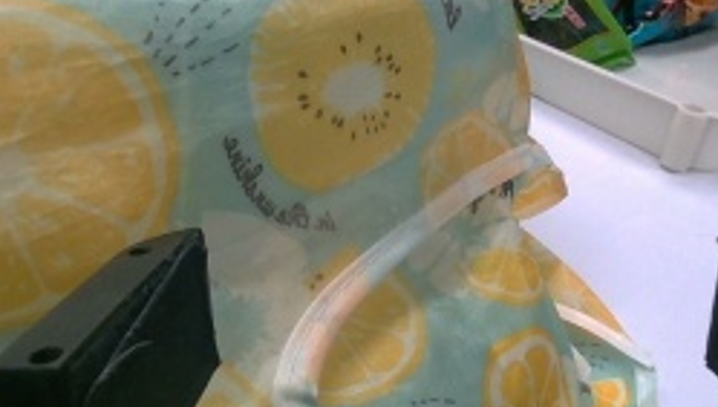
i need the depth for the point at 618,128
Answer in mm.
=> roughly 370 mm
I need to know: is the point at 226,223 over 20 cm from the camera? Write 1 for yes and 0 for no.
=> 0
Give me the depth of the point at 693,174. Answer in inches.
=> roughly 14 in
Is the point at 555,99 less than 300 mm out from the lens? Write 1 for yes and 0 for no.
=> 0
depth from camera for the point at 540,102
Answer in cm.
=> roughly 41 cm
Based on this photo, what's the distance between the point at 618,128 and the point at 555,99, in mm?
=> roughly 48 mm
